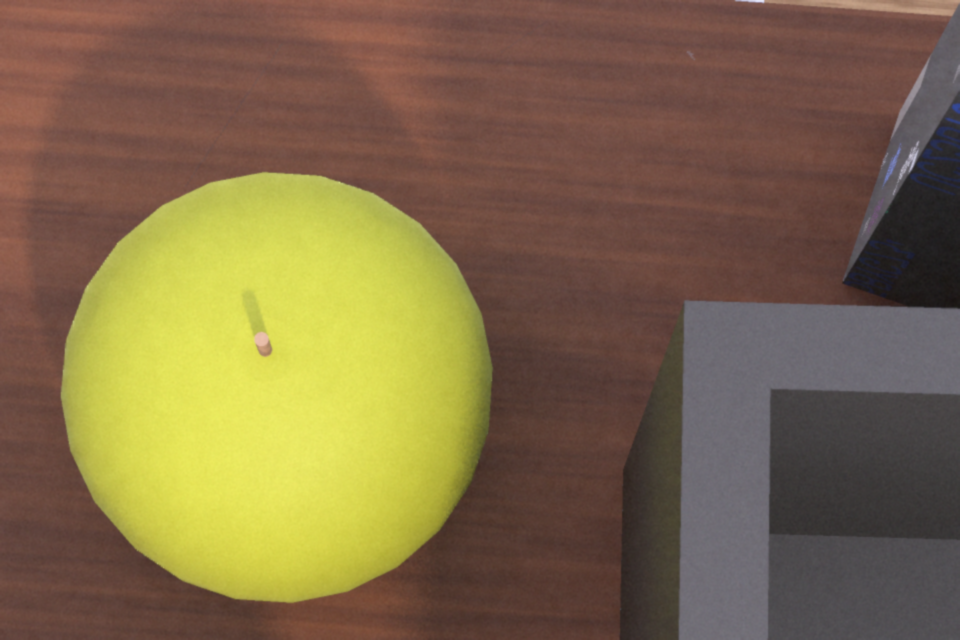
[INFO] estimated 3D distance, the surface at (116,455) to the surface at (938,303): 7 in
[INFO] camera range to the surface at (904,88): 24 in
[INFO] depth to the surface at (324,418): 21 in
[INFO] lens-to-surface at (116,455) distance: 21 in
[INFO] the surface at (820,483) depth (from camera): 20 in
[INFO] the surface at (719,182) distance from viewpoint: 24 in
